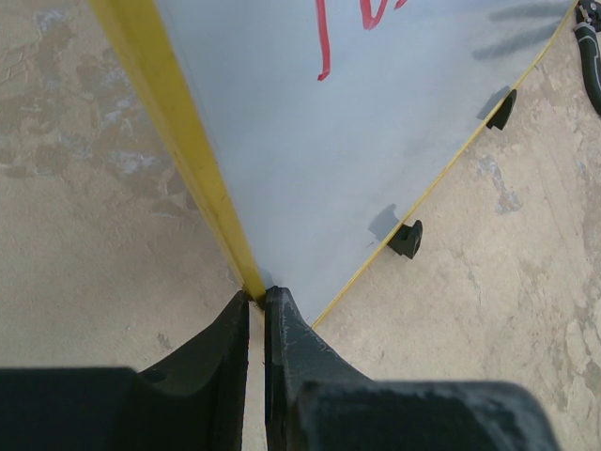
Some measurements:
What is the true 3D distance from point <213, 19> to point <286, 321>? Roughly 7.7cm.
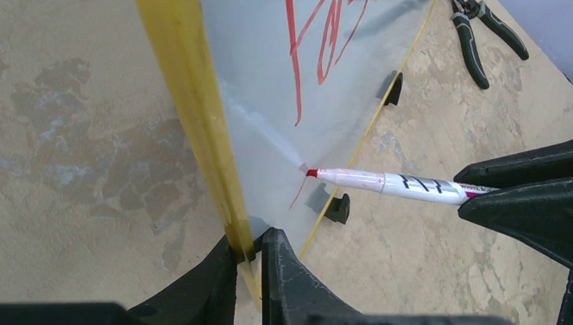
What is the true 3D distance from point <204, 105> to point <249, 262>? Roughly 7.9cm.
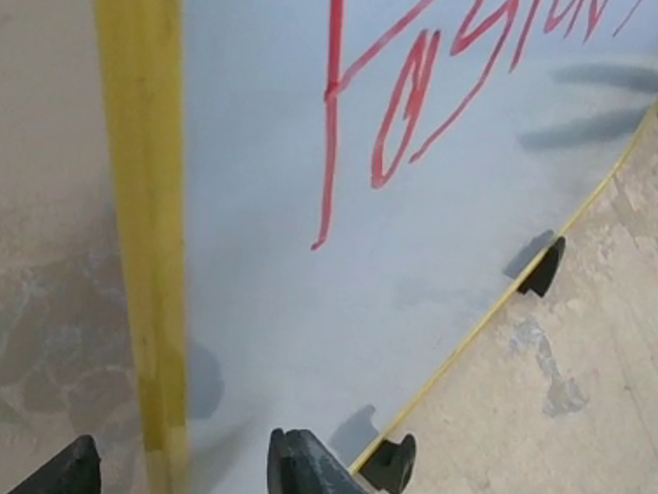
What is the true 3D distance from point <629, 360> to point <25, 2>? Roughly 36.7cm.
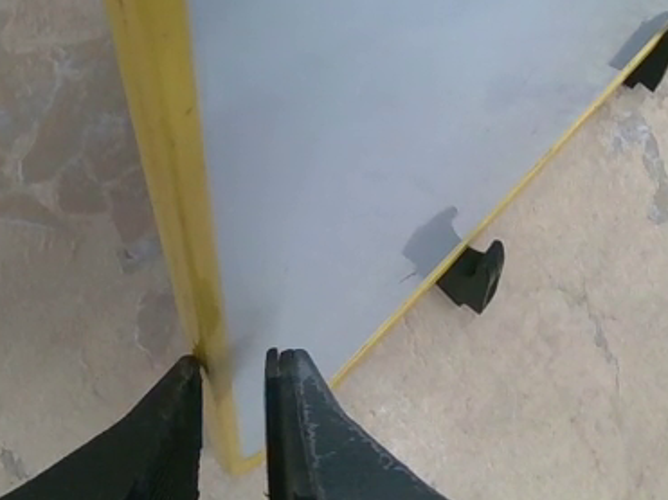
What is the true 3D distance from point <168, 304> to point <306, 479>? Roughly 17.6cm.
